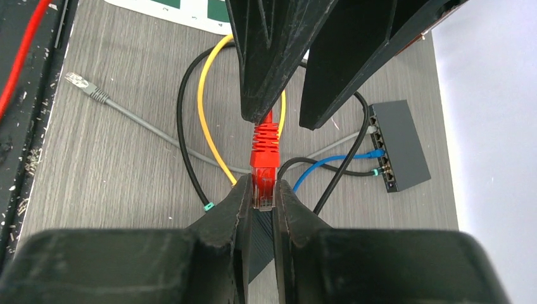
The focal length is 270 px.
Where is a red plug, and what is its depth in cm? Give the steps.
Position in the image: (265, 149)
Edges: (250, 160), (279, 160)
Size in the image = 279 − 250 = 29 px
Real size ≈ 1.4 cm
Depth = focal length × real size / size in the image = 270 × 1.4 / 29 = 13.0 cm
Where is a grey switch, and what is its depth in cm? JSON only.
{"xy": [399, 144], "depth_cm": 48.6}
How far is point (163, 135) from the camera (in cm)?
31.6
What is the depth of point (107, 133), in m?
0.294
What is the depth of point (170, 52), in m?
0.347
